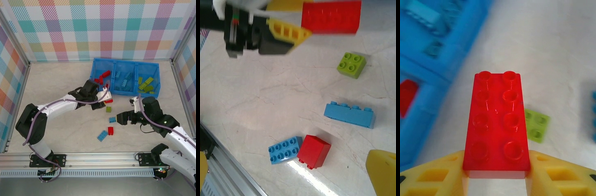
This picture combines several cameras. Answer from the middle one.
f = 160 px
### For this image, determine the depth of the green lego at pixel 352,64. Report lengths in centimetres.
24.6cm

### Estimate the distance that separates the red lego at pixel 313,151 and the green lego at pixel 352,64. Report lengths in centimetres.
14.4cm

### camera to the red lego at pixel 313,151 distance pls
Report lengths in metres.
0.234m

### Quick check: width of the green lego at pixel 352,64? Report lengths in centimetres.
3.6cm

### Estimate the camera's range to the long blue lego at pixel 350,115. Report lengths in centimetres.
21.8cm

